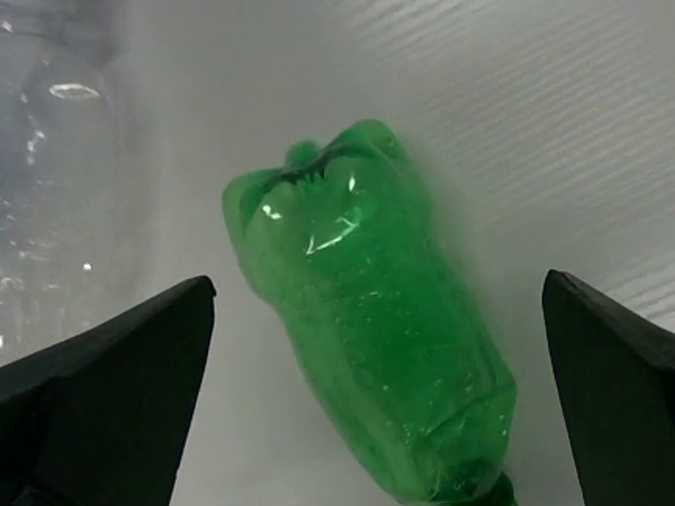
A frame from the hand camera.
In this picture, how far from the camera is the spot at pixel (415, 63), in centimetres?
21.0
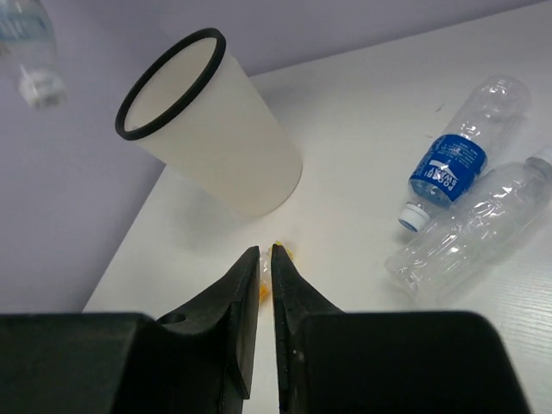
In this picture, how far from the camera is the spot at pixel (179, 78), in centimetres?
53.3
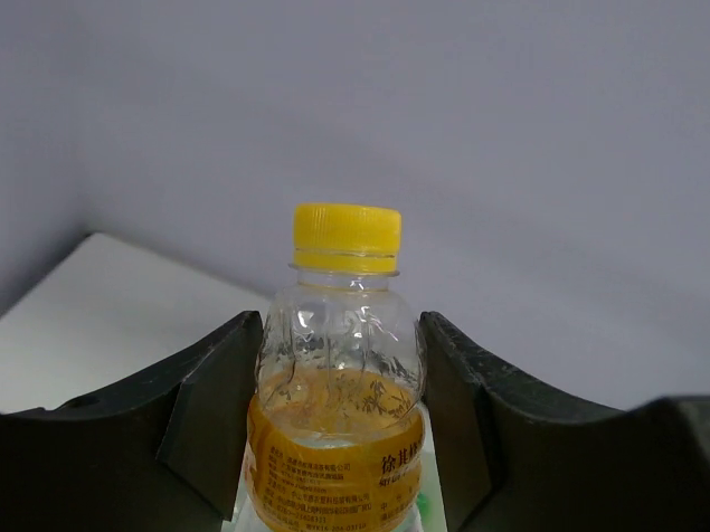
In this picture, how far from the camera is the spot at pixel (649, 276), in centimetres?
53.3
